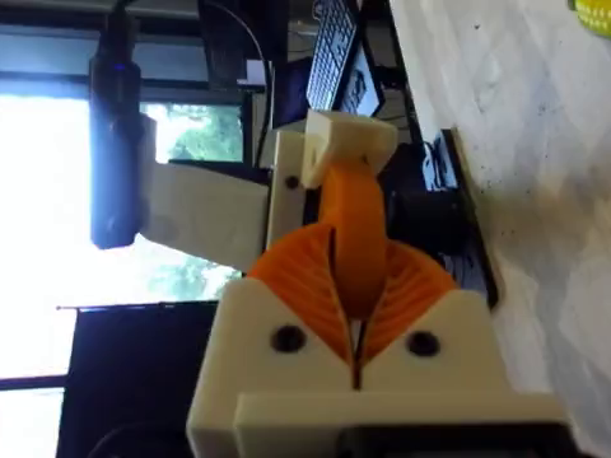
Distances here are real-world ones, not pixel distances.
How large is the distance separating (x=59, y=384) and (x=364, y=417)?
243.3cm

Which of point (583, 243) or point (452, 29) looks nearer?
point (583, 243)

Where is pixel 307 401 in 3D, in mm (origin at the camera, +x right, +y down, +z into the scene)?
(1, 42, 115)

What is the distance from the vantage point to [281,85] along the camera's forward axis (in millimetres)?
1637

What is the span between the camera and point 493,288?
0.399 m

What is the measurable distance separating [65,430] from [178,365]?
0.425 metres

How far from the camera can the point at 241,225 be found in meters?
0.300

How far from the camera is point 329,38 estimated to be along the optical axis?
1.047 m

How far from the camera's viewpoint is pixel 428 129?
0.571 meters

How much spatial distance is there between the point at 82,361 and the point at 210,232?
1.806m

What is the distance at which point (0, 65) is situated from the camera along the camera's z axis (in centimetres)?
310.5

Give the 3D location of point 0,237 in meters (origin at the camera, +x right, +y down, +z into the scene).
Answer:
(-1.560, 0.042, 2.533)

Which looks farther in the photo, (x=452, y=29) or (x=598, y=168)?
(x=452, y=29)

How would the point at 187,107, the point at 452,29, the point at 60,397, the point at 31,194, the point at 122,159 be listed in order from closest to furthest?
the point at 122,159 < the point at 452,29 < the point at 60,397 < the point at 31,194 < the point at 187,107

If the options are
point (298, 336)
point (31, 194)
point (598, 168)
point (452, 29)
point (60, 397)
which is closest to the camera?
point (298, 336)

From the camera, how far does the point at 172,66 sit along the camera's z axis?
11.021ft

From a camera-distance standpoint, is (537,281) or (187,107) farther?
(187,107)

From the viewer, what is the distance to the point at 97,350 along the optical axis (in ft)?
6.200

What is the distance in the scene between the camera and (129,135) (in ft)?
1.023

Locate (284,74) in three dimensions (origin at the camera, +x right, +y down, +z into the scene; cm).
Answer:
(-7.2, -54.2, 163.6)

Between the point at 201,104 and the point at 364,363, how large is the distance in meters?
3.452

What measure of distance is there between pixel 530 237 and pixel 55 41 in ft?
11.789

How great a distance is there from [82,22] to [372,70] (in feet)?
10.114
